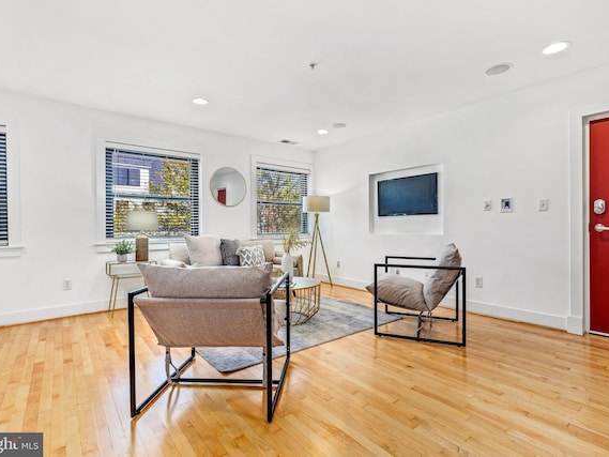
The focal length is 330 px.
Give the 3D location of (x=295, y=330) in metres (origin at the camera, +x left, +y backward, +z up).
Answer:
(0.08, -3.18, -0.98)

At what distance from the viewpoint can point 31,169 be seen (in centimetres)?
354

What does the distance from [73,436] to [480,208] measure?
3904 millimetres

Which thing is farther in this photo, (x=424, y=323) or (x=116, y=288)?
(x=116, y=288)

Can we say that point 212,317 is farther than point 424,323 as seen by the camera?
No

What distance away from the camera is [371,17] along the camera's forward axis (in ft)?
7.08

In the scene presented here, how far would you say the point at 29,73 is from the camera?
118 inches

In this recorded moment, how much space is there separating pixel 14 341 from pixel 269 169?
3785mm

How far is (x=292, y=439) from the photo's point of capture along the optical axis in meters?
1.57

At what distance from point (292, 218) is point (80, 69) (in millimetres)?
3609

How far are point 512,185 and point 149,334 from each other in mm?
3884

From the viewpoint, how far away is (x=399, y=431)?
5.28 ft

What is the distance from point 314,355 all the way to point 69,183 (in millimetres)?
3303

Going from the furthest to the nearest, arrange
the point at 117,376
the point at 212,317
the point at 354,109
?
the point at 354,109 → the point at 117,376 → the point at 212,317

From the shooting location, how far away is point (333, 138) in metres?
5.18

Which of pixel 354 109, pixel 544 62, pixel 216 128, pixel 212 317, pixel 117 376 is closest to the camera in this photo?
pixel 212 317

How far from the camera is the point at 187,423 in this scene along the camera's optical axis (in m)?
1.71

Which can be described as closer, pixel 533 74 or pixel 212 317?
pixel 212 317

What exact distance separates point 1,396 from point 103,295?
209 centimetres

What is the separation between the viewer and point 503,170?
3469mm

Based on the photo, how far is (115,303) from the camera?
4051 mm

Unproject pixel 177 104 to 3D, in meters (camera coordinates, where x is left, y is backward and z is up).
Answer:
(1.42, -3.74, 1.39)

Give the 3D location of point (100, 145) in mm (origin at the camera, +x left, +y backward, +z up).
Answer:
(2402, -3954, 982)
